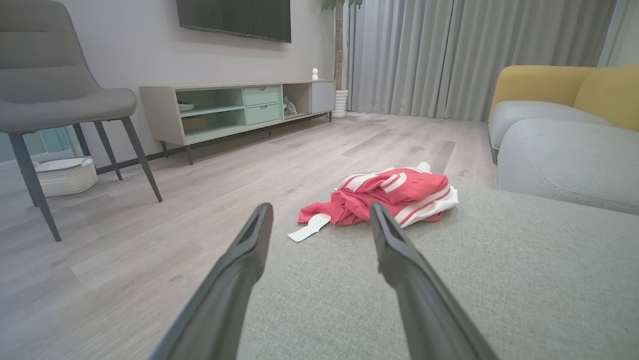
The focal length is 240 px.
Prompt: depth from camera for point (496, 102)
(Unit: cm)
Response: 244.1 cm

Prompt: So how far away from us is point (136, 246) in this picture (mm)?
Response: 886 mm

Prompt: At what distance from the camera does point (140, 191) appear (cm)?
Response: 130.7 cm

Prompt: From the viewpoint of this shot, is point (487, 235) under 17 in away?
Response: yes

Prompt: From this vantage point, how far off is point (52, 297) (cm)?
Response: 66.4 cm

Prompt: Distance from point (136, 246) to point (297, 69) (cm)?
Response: 260.4 cm

